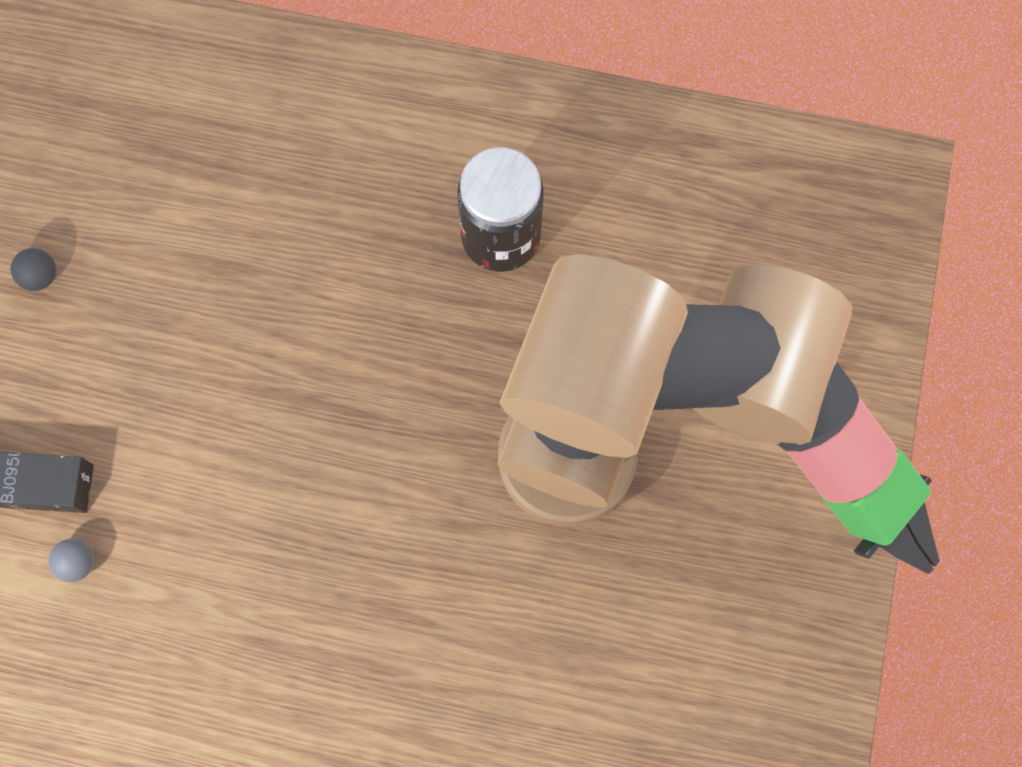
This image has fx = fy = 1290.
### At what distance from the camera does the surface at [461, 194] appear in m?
1.20

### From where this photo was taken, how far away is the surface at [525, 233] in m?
1.22

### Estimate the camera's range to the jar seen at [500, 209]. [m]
1.18

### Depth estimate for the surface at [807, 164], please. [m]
1.34

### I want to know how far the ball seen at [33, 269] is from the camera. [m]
1.26

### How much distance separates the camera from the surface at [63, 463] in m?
1.21

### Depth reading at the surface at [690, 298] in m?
1.30

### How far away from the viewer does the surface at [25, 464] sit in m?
1.21

